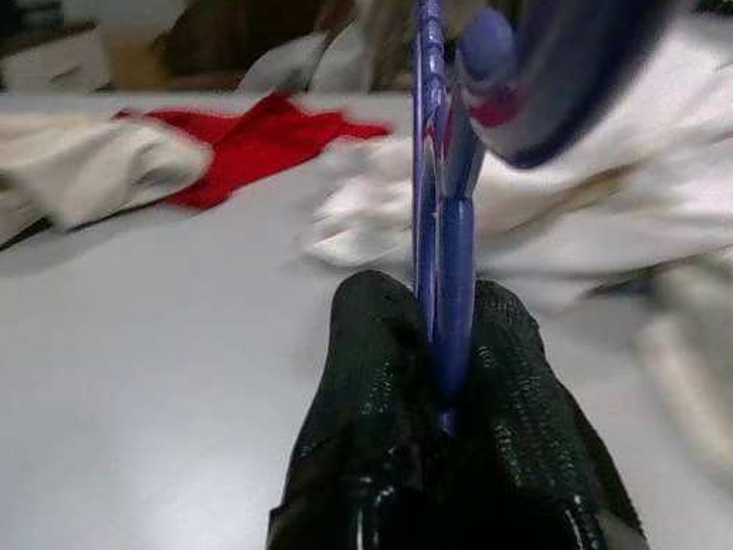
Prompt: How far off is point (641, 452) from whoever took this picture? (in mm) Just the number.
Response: 238

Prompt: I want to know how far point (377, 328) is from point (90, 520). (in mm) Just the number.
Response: 209

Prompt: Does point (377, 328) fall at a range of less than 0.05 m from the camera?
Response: Nope.

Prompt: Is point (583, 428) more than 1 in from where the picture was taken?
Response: Yep.

